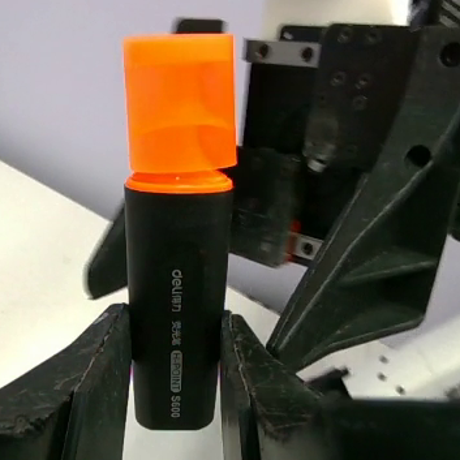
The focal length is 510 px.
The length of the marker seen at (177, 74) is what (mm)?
Approx. 106 millimetres
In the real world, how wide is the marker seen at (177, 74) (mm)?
Approx. 26 millimetres
